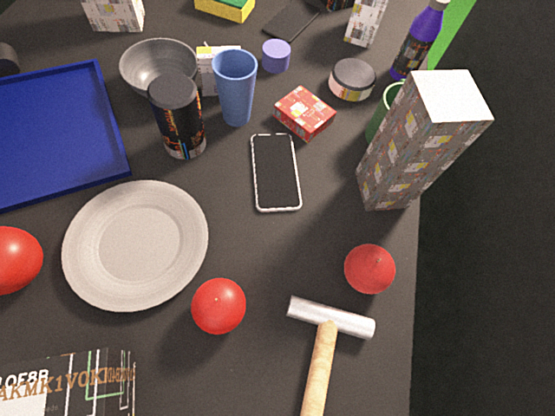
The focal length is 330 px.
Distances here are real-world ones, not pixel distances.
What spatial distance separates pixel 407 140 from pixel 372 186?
11.4 cm

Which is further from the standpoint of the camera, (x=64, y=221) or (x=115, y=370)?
(x=64, y=221)

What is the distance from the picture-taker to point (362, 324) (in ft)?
1.35

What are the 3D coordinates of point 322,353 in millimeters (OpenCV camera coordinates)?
(54, 176, 395)

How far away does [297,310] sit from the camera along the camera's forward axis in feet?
1.36

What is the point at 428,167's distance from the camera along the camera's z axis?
1.364 ft

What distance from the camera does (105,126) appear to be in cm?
54.3

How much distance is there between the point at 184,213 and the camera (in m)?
0.48

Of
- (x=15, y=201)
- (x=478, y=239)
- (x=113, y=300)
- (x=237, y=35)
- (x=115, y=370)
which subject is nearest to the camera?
(x=115, y=370)

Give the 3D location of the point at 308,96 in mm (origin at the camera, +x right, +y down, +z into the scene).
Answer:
(55, -198, 580)

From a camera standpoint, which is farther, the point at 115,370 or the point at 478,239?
the point at 478,239

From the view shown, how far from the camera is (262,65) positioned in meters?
0.64

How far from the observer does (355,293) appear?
1.500ft

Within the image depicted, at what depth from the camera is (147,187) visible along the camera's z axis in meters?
0.49

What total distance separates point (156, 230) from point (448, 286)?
0.55m

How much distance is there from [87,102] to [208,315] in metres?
0.44

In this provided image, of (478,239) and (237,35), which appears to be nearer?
(478,239)

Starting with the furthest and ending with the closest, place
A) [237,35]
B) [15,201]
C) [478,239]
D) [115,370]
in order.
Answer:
1. [237,35]
2. [478,239]
3. [15,201]
4. [115,370]

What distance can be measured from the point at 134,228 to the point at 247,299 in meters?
0.19

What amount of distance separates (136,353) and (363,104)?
0.55 m

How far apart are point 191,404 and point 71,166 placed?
385 millimetres

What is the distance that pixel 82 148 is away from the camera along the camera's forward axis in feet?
1.71

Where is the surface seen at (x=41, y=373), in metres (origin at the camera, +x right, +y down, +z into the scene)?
(-0.221, 0.155, 0.305)
